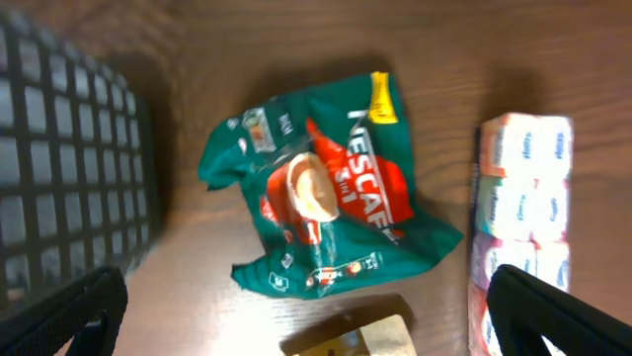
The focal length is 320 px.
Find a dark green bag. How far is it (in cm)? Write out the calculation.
Pixel: (358, 240)
Endpoints: (293, 92), (357, 288)
Size in the image = sqrt((357 - 293)**2 + (288 - 92)**2) = 206 px
Physical size ~ 17.7 cm
Depth = focal length * physical size / size in the image = 320 * 17.7 / 206 = 27.5 cm
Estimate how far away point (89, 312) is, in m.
0.078
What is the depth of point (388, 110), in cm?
32.1
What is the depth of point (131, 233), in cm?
30.7
